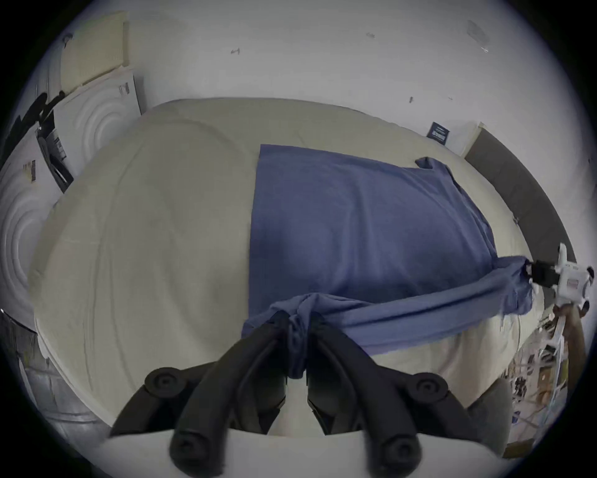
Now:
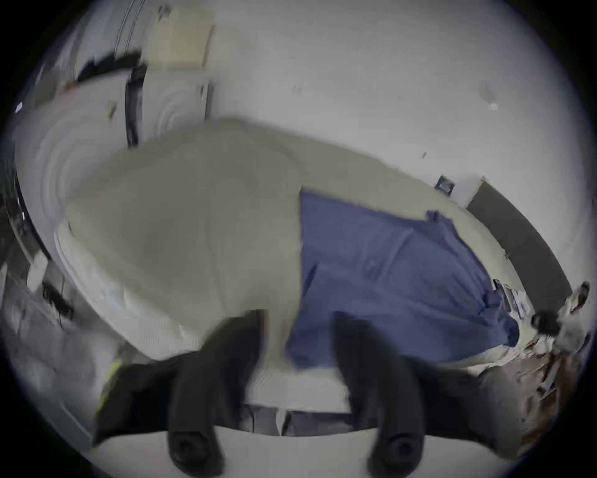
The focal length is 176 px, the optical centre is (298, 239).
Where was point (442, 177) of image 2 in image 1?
[434, 124]
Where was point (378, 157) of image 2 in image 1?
[354, 109]
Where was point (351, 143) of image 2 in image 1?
[318, 96]
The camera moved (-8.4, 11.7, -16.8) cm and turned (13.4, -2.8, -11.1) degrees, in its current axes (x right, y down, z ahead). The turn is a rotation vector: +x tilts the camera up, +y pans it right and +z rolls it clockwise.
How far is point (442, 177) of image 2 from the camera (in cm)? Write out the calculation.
In image 1: (434, 124)
Lens distortion: too large to triangulate
Depth by eye ≈ 100.8 cm
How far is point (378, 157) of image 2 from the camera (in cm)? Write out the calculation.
In image 1: (354, 109)
Lens distortion: too large to triangulate
Depth by eye ≈ 105.5 cm
